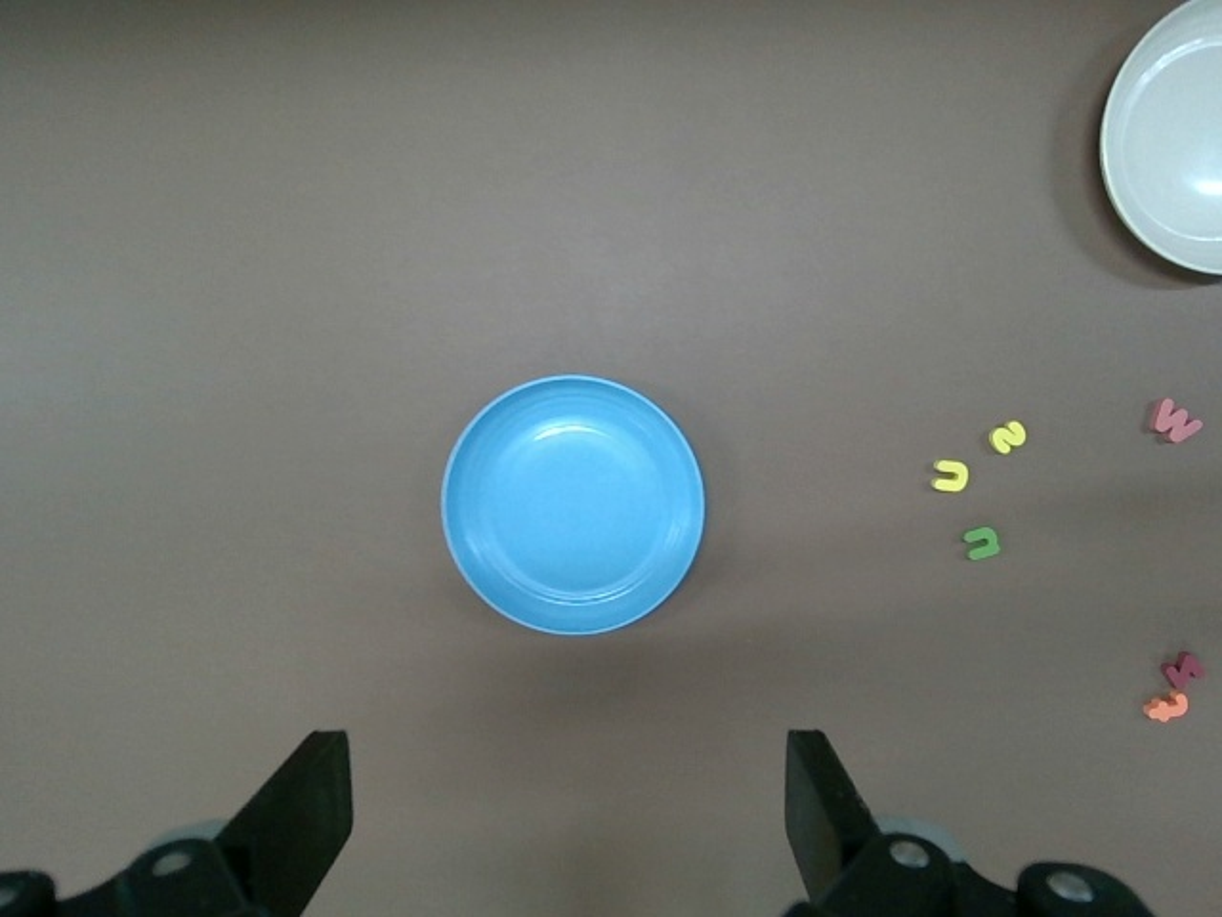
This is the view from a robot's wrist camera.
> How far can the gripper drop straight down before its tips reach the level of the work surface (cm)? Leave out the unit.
41.5
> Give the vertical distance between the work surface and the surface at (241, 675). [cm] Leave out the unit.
0.0
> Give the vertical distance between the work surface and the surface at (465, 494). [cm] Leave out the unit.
1.6
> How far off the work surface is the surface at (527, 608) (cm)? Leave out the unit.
1.5
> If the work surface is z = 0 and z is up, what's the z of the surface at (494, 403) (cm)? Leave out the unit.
2.8
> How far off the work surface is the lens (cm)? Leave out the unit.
57.2
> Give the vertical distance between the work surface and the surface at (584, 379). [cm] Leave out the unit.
2.5
